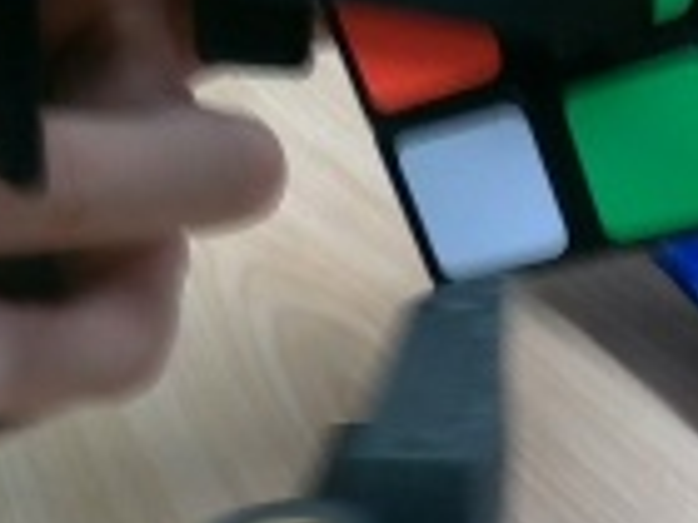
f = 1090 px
The depth of the point at 306,405 is 26.7 cm.
The camera is separated from the point at 630,77 by 12.5 cm.
Seen from the camera, the point at 396,391 lies at a depth of 8.5 cm.
The point at 42,395 appears at a camera distance of 17.2 cm.
From the camera's viewpoint, the closer of the point at 22,470 and the point at 97,221 is the point at 97,221.
From the lens, the point at 361,470 is about 7.6 cm away.
